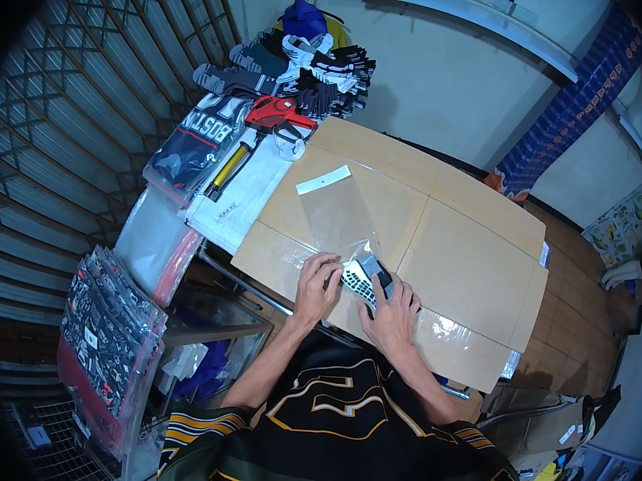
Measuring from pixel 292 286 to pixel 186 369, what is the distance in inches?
19.68

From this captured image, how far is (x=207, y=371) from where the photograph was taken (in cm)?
82.9

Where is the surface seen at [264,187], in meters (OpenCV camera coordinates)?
(-0.152, -0.144, 0.642)

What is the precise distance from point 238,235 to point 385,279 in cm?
37.4

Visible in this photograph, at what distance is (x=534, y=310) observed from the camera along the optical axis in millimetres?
460

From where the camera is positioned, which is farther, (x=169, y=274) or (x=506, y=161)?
(x=506, y=161)

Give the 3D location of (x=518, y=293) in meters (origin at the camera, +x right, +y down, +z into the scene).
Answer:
(0.515, 0.137, 0.479)

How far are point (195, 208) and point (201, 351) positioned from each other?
466 millimetres

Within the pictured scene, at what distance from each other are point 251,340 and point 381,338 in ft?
3.687

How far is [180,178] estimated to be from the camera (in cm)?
62.2

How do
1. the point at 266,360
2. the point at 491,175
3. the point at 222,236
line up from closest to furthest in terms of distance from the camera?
the point at 266,360 → the point at 222,236 → the point at 491,175

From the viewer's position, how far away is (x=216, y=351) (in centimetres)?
87.9

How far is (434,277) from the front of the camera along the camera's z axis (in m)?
0.523

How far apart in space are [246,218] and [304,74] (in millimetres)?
526

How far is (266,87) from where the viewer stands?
2.279 ft

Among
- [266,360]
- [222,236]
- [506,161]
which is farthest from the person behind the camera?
[506,161]

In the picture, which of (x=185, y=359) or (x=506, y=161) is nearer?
(x=185, y=359)

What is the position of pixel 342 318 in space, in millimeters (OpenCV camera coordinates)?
(46, 172, 520)

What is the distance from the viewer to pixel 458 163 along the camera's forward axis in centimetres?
163.0

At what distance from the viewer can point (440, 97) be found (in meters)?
1.280

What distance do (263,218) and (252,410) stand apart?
0.443 metres

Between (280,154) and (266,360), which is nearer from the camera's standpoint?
(266,360)

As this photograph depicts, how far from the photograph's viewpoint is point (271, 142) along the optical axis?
671mm
